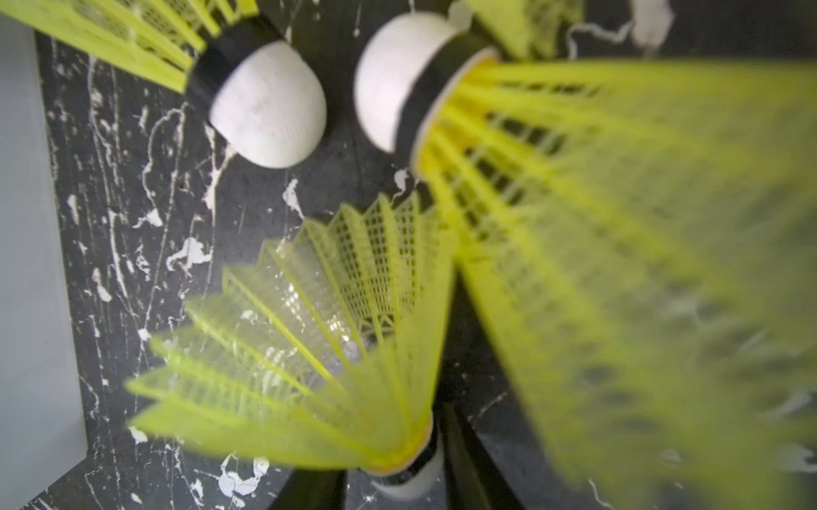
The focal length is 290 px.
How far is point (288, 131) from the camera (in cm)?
6.5
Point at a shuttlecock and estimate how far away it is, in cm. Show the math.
Pixel: (676, 372)
Opposite edges: (585, 62), (585, 480)
Size in pixels = 480 - 62 = 418 px
Physical size ≈ 11.4 cm
Distance = focal length × physical size / size in pixels = 290 × 11.4 / 418 = 7.9 cm
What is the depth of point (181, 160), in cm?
9.5
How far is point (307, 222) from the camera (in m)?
0.090
